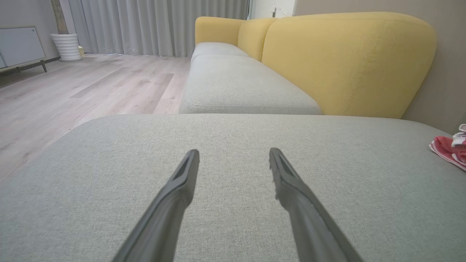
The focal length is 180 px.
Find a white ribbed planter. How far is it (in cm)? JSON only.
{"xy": [67, 45], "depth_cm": 240.7}
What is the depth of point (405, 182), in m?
0.279
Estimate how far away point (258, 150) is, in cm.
32.3
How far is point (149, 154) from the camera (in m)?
0.301
